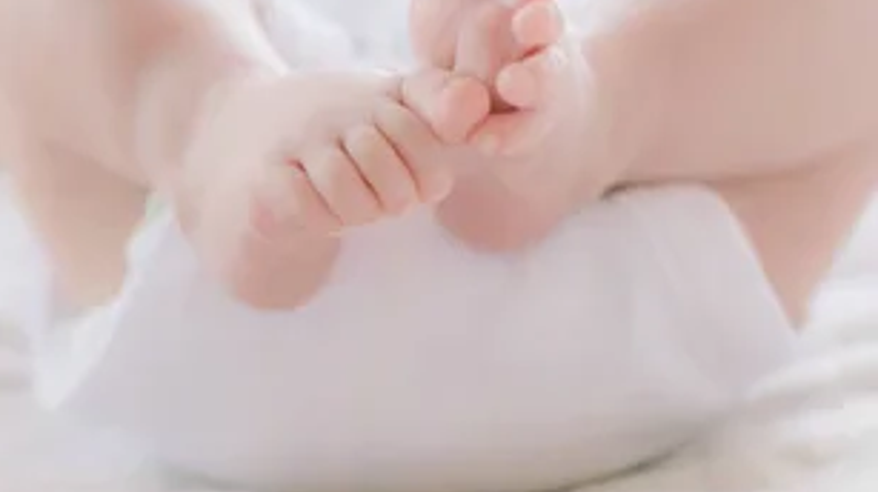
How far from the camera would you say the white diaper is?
The depth is 32.6 in.
